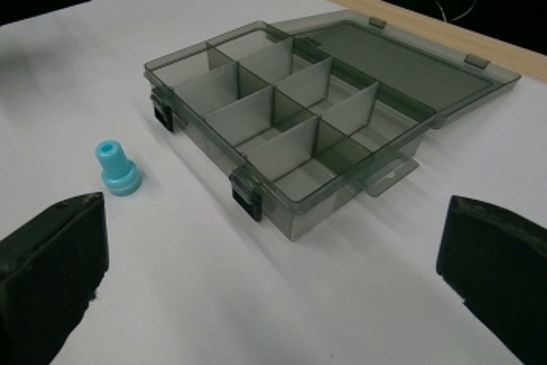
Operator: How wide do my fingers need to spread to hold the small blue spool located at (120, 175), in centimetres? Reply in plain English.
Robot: To grasp the small blue spool located at (120, 175), the gripper must open about 2.2 cm.
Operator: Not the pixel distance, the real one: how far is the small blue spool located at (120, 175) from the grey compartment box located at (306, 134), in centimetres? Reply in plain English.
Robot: The direct distance between the small blue spool located at (120, 175) and the grey compartment box located at (306, 134) works out to 13.4 cm.
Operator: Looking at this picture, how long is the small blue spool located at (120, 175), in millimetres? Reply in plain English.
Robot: End to end, the small blue spool located at (120, 175) spans about 40 mm.
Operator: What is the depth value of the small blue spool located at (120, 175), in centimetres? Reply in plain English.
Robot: The range from the camera to the small blue spool located at (120, 175) is 24.1 cm.
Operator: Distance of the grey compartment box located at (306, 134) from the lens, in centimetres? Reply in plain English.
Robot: The estimated depth of the grey compartment box located at (306, 134) from the camera is 23.7 cm.
